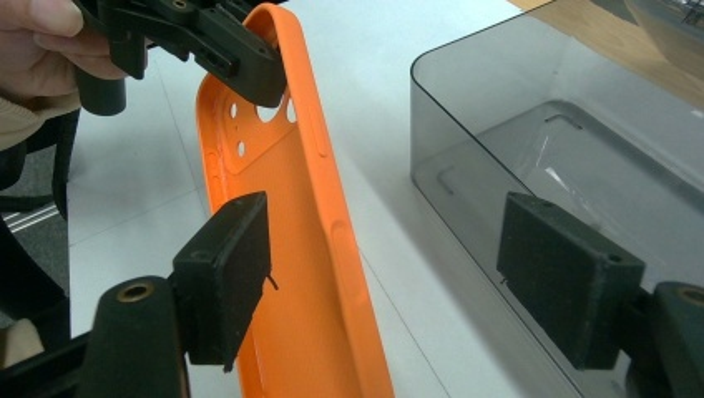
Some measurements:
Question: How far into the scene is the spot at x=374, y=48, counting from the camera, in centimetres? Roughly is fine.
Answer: 39 cm

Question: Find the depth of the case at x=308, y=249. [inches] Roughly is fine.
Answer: 6 in

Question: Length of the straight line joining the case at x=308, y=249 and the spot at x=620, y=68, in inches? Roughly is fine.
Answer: 13 in

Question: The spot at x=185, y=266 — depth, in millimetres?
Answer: 64 mm

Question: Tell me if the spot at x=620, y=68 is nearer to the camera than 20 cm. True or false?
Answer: false

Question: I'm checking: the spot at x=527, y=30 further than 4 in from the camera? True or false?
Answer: true

